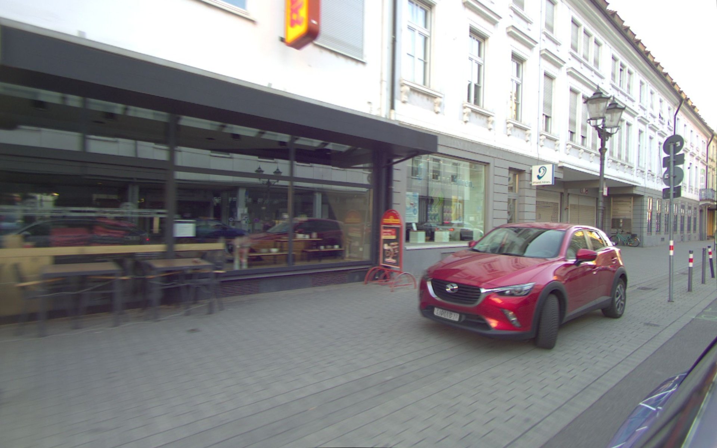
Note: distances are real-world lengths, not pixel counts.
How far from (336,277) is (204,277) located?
3.20 meters

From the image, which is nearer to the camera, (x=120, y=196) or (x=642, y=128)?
(x=120, y=196)

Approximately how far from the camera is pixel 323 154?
9775 mm

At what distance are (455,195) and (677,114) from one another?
28.5 metres

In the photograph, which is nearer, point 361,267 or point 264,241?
point 361,267

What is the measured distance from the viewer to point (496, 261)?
486cm

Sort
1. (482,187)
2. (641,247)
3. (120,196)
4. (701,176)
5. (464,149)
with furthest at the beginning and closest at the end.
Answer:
(701,176)
(641,247)
(120,196)
(482,187)
(464,149)

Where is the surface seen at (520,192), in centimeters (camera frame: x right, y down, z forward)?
(613, -98, 1367)

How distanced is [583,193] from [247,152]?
20181mm

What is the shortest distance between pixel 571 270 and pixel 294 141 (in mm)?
6368

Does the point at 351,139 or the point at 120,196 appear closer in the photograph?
the point at 351,139

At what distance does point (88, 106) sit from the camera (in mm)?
5334

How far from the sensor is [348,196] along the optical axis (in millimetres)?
9638

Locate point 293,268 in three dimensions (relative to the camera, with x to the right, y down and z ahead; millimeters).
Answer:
(-1230, 966, 7536)

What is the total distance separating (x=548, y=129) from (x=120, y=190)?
1645 centimetres

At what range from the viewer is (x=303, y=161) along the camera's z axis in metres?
11.2

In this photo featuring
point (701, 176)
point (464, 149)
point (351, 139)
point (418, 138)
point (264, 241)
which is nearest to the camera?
point (351, 139)

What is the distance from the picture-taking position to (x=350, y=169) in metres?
9.60

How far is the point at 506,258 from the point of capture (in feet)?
16.1

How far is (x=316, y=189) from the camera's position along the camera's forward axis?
996 centimetres

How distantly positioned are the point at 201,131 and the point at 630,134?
2397 centimetres

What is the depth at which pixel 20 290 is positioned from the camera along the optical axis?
15.4 feet

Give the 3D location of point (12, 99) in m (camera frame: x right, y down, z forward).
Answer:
(-5.42, -1.83, 5.89)
